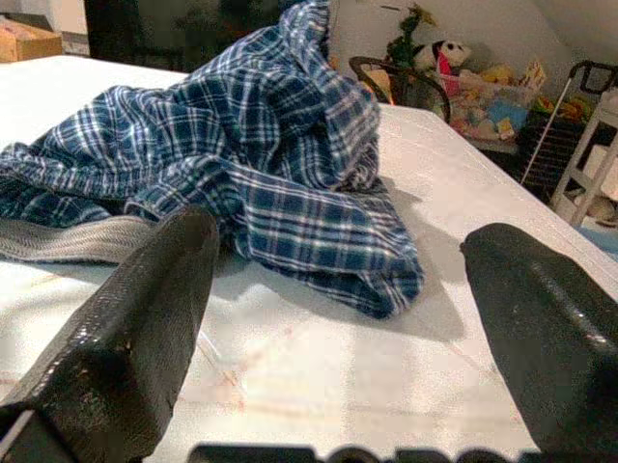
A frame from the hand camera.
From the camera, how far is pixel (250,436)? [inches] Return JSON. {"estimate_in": 5.3}
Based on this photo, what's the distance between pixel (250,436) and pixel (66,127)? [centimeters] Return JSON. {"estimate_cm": 24.5}
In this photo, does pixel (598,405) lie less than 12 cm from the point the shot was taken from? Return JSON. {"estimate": true}
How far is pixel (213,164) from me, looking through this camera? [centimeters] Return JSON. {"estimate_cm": 19.5}
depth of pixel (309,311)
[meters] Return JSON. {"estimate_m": 0.197}
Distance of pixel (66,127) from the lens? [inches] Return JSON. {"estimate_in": 10.7}
